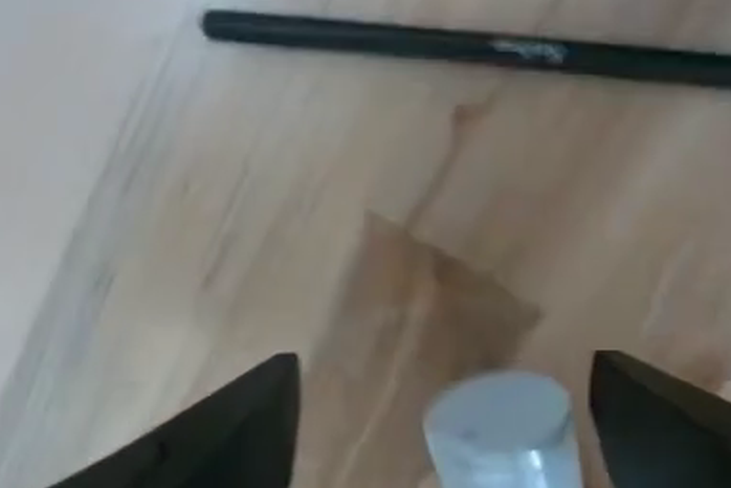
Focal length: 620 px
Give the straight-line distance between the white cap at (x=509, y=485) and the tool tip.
0.8in.

